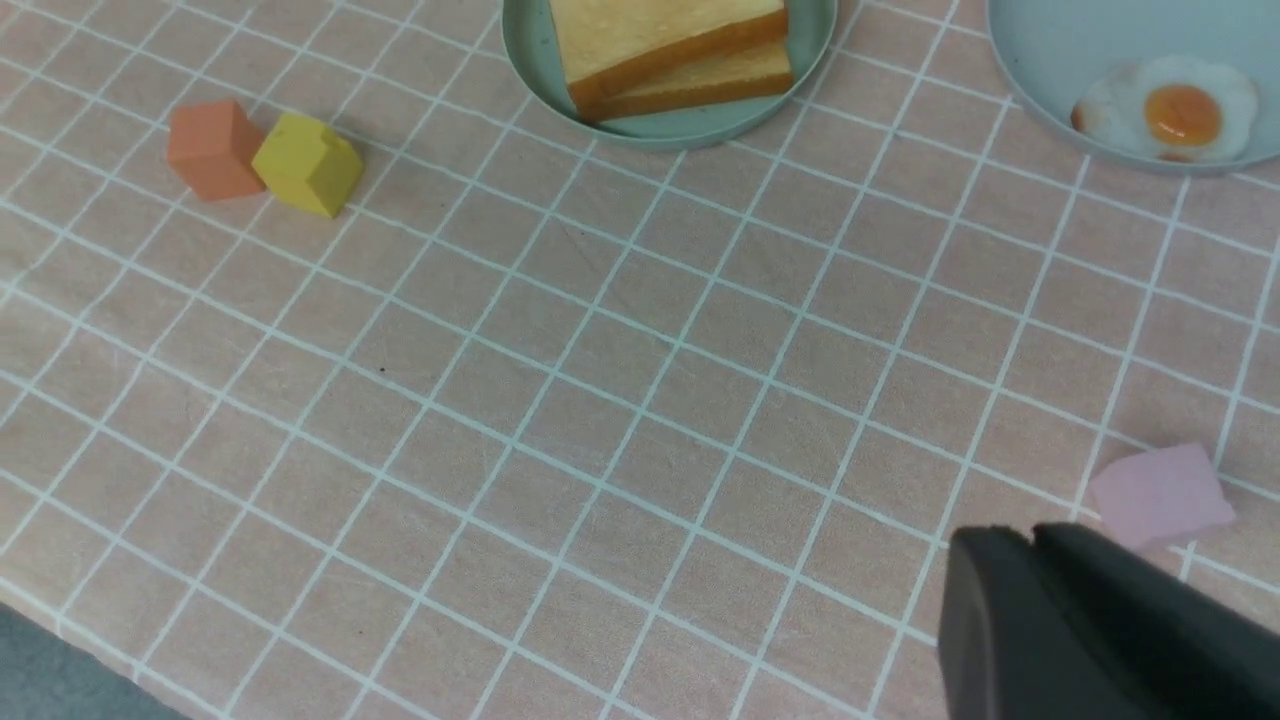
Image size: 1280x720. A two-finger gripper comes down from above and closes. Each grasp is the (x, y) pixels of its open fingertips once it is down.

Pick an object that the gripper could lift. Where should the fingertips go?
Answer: [[693, 131], [702, 174]]

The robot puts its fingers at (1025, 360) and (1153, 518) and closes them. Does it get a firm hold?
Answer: No

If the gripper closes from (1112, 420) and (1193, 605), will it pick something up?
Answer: Yes

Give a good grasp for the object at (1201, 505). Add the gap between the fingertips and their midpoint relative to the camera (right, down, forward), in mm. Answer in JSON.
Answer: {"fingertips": [[1080, 427], [1219, 596]], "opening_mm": 85, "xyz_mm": [206, 56, 385]}

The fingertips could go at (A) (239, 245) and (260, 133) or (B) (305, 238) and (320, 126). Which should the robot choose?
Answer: B

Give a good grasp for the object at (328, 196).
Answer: [[278, 235], [356, 125]]

